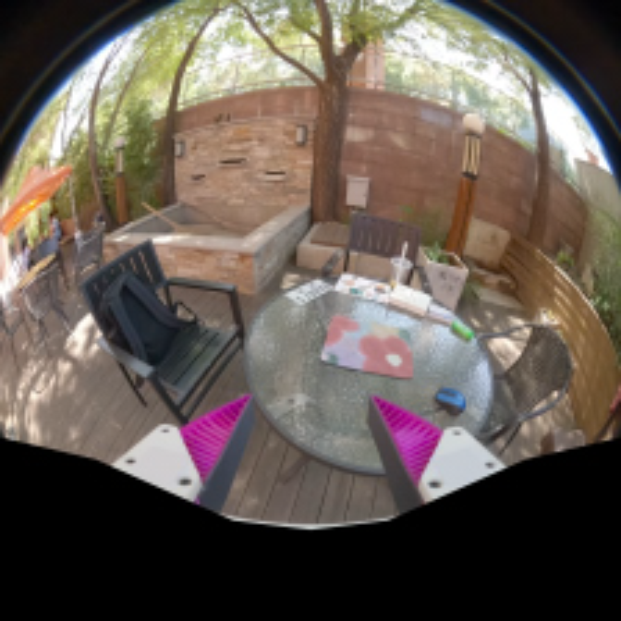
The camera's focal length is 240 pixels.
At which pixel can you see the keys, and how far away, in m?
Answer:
no keys in this image
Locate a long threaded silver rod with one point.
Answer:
not visible
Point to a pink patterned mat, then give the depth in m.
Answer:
(364, 339), 0.70 m
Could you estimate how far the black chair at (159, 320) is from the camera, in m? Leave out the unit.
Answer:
0.96
